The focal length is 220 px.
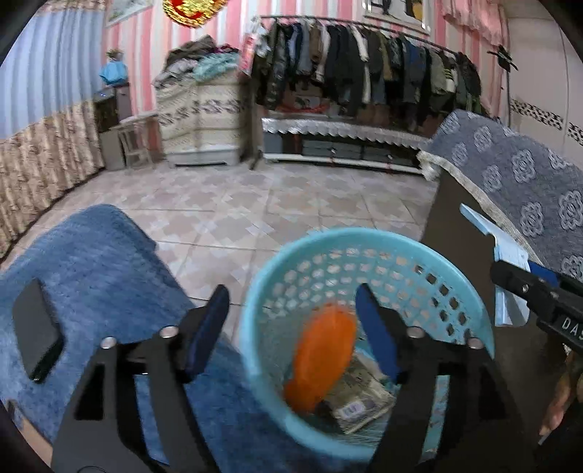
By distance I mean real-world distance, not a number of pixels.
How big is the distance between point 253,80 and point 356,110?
900mm

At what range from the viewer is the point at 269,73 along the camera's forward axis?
139.8cm

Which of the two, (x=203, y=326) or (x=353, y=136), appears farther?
(x=353, y=136)

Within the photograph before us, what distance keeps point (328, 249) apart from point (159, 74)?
81.13 inches

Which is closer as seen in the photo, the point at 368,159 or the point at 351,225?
the point at 351,225

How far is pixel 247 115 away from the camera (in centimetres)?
176.7

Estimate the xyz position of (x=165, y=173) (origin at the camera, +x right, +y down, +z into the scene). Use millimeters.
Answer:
(-1147, -537, 1778)

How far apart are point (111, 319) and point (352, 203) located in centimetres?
136.9

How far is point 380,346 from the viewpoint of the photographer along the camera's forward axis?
0.076 meters

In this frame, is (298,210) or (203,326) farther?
(298,210)

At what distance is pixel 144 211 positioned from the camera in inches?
48.76

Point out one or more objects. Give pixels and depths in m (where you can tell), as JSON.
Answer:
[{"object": "basket", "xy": [364, 240], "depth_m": 0.267}, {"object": "orange scrap", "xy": [321, 353]}]

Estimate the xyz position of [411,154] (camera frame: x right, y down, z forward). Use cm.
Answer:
(110.7, -71.9, 178.2)

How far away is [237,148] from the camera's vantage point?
1.785 metres

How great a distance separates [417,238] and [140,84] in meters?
3.016

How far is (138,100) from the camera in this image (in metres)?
1.820

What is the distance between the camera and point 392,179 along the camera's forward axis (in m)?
1.759

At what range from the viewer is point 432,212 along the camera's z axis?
73.5 centimetres
